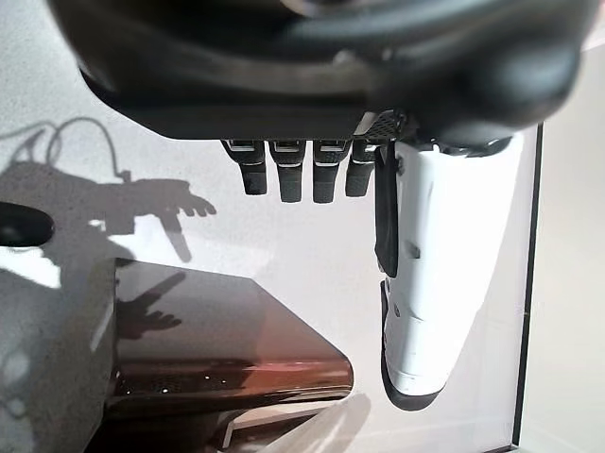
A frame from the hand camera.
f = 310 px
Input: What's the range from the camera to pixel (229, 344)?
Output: The depth is 15.0 inches.
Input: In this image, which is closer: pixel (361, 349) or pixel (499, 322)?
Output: Pixel (361, 349) is closest.
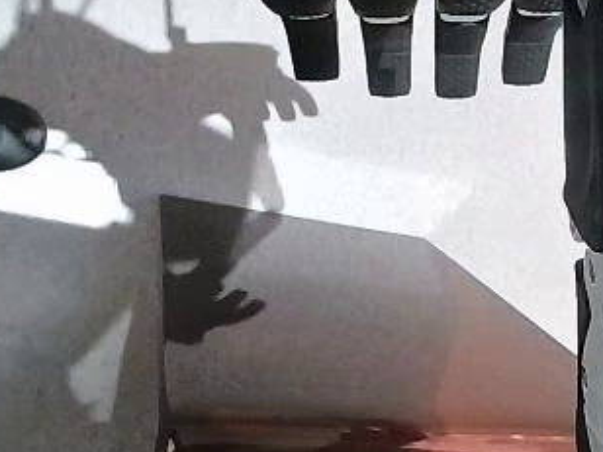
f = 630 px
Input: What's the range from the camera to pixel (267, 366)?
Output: The depth is 14.4 inches.
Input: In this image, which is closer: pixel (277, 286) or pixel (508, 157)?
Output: Pixel (277, 286) is closest.
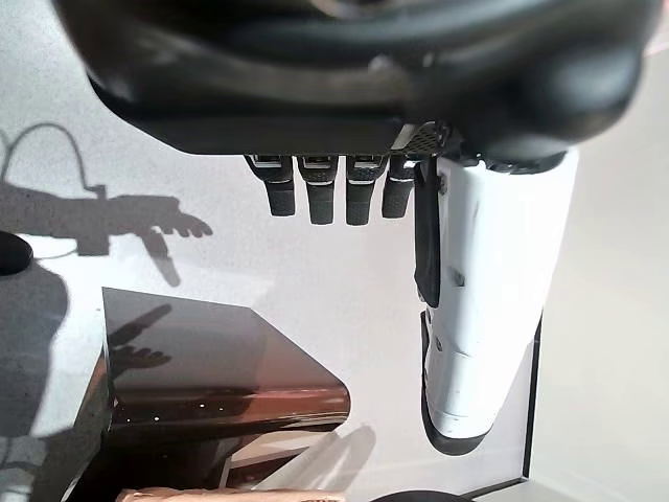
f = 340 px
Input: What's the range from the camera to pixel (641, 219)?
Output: The depth is 47.9 inches.
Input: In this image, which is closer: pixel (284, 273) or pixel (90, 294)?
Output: Pixel (90, 294) is closest.
